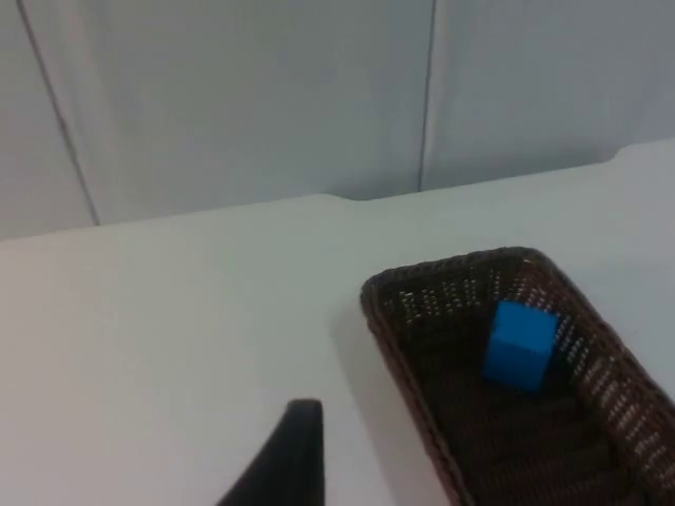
Let me check the distance from the cube at (519, 346) to the point at (235, 329). Give it in millimeters.
~263 millimeters
What distance is the cube at (519, 346) from the camera at in millimeters?
~525 millimeters
Judging from the image, how far is the basket at (443, 271) from the point at (436, 343) in millimeters?
~67 millimeters
From the point at (92, 177), how far is the point at (597, 433) in millimeters?
~544 millimeters
From the camera, how far is the basket at (443, 271) in millimeters?
~592 millimeters
Checking: how far is the point at (597, 433) from my camera right now in millimeters?
~528 millimeters
